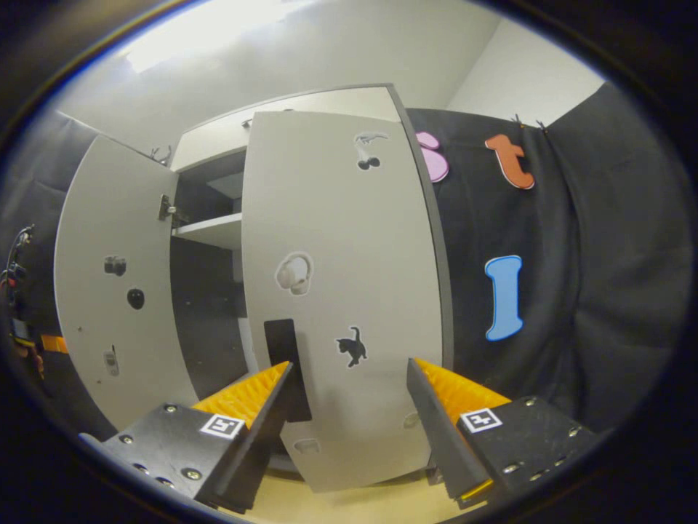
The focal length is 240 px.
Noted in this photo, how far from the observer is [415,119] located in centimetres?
71.4

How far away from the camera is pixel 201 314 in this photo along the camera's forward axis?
0.468m

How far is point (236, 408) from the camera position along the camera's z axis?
0.273 feet

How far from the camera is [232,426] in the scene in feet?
0.206

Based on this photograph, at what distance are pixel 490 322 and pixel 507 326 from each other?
0.269 ft

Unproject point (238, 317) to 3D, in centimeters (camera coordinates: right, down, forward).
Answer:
(-33.0, 18.8, 62.7)

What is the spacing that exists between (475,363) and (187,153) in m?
1.120

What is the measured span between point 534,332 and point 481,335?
0.795ft

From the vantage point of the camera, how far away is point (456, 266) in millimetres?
682

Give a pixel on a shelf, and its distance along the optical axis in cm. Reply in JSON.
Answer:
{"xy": [211, 229], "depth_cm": 43.1}

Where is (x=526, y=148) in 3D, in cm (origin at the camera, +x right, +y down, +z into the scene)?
(73.0, -53.2, 64.5)

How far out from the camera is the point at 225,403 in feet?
0.279

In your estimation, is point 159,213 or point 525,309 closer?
point 159,213

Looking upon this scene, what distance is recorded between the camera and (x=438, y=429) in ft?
0.245

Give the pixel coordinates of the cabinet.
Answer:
(287, 108)

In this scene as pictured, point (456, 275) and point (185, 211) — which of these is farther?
point (456, 275)

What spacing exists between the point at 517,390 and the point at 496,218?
78.7 centimetres

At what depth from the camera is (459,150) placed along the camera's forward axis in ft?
2.235

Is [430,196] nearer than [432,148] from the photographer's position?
Yes
